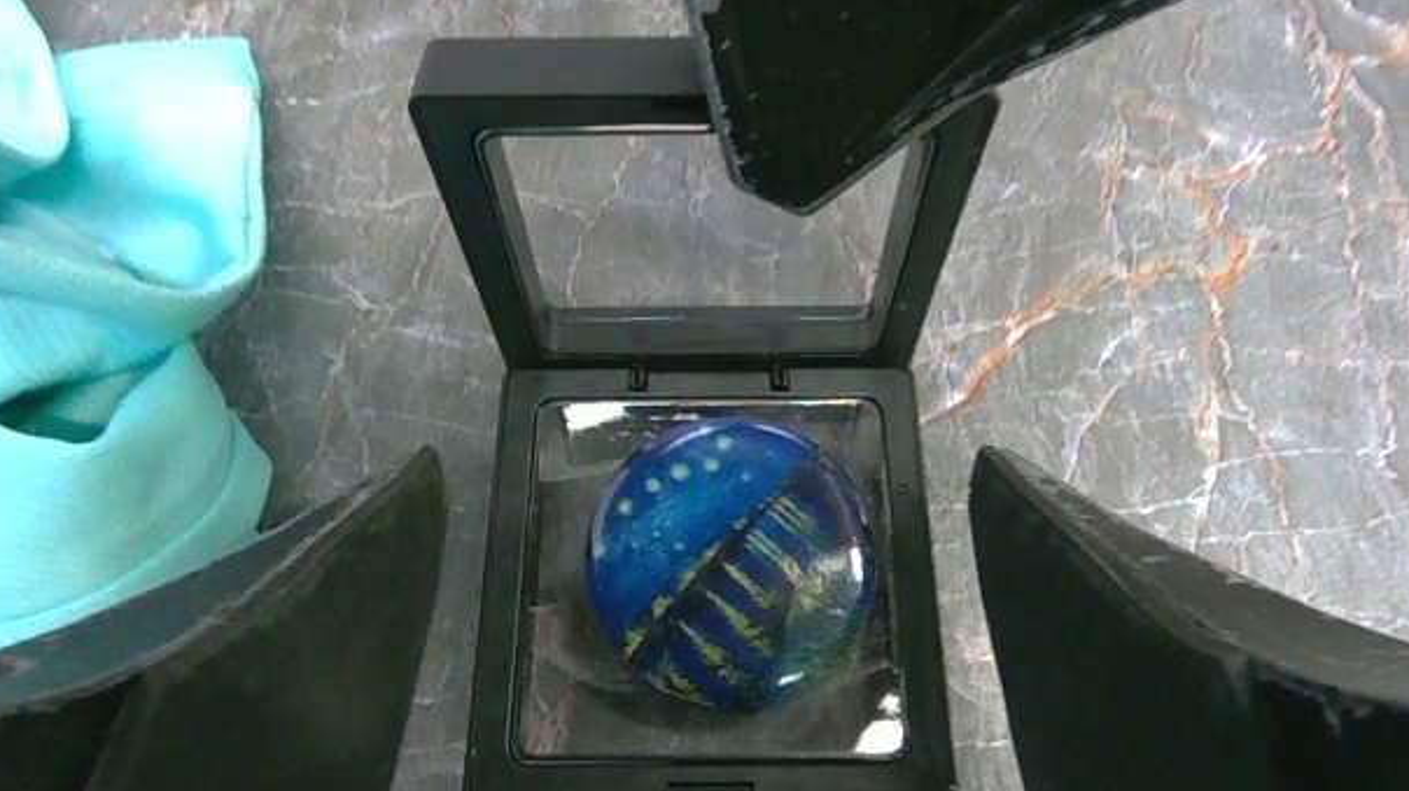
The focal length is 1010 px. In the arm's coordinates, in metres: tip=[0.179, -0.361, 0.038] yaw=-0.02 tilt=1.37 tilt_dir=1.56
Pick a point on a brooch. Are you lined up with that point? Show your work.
Brooch: at (733, 558)
Going straight down, the gripper lands at: (711, 486)
Gap right in the image ≈ 0.003 m
Gap up in the image ≈ -0.011 m
Image right, in the arm's axes = (cos(yaw), sin(yaw)) = (cos(-0.02), sin(-0.02)) = (1.000, -0.020)
Image up, in the arm's axes = (-sin(yaw), cos(yaw)) = (0.020, 1.000)
Move = gap right × image right + gap up × image up = 0.003 × (1.000, -0.020) + (-0.011) × (0.020, 1.000) = (0.003, -0.011) m
New position = tip + move = (0.179, -0.361) + (0.003, -0.011) = (0.182, -0.372) m
Length of the move = √(0.003² + (-0.011)²) = 0.011 m
Lined up (within 0.02 m)? 0.011 < 0.02, so yes
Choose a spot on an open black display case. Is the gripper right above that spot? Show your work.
Open black display case: at (502, 722)
Going straight down, the gripper lands at: (711, 486)
Gap right in the image ≈ -0.032 m
Gap up in the image ≈ -0.032 m
Image right, in the arm's axes = (cos(yaw), sin(yaw)) = (cos(-0.02), sin(-0.02)) = (1.000, -0.020)
Image up, in the arm's axes = (-sin(yaw), cos(yaw)) = (0.020, 1.000)
Move = gap right × image right + gap up × image up = -0.032 × (1.000, -0.020) + (-0.032) × (0.020, 1.000) = (-0.033, -0.031) m
New position = tip + move = (0.179, -0.361) + (-0.033, -0.031) = (0.146, -0.392) m
Length of the move = √((-0.033)² + (-0.031)²) = 0.045 m
Lined up (within 0.02 m)? 0.045 ≥ 0.02, so no
